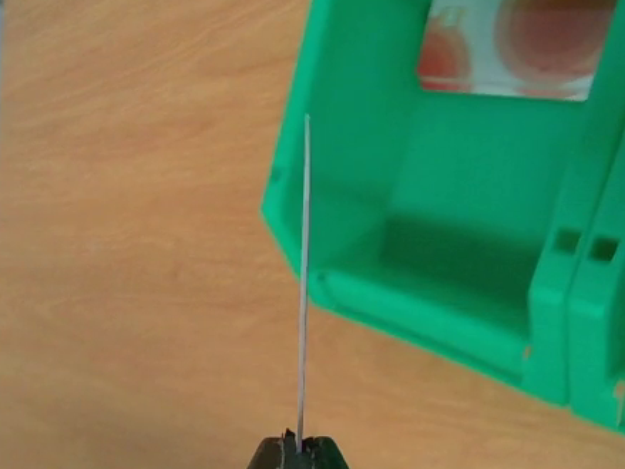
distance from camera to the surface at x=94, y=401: 429mm
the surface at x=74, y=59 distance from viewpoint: 487mm
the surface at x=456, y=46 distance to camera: 253mm
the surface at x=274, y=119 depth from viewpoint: 334mm
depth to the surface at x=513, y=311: 220mm
